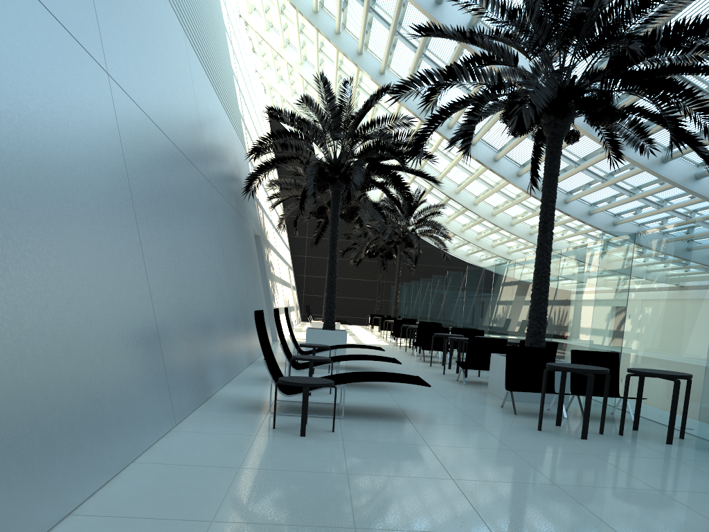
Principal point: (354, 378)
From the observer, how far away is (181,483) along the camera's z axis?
411cm

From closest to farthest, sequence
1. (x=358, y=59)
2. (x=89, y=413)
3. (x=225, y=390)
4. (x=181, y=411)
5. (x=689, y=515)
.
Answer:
1. (x=89, y=413)
2. (x=689, y=515)
3. (x=181, y=411)
4. (x=225, y=390)
5. (x=358, y=59)

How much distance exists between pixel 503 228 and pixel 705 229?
2035 centimetres

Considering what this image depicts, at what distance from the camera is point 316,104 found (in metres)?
13.1

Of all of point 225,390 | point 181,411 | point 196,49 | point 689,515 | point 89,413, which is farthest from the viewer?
point 196,49

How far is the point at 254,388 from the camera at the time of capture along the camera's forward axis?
8.73 m

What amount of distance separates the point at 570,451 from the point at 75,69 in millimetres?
5444

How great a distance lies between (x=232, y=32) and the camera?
2047 cm

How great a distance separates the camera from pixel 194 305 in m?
7.61

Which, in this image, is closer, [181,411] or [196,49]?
[181,411]

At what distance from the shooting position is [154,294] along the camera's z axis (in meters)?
5.83

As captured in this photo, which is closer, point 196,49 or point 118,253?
point 118,253

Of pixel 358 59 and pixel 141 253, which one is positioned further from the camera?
pixel 358 59

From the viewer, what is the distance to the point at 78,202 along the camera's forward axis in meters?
4.28

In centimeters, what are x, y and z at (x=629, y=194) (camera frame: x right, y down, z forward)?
(826, -552, 1811)

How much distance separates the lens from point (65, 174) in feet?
13.5

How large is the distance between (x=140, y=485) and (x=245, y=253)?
34.9 feet

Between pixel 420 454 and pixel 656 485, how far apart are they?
1.93m

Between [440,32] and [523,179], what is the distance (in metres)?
12.8

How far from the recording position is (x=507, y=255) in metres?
33.2

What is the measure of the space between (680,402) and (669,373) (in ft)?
3.37

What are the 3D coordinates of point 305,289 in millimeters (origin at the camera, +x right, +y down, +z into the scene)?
(-3185, -5772, 39390)

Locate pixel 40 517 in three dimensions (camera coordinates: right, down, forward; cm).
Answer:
(-161, 71, 310)
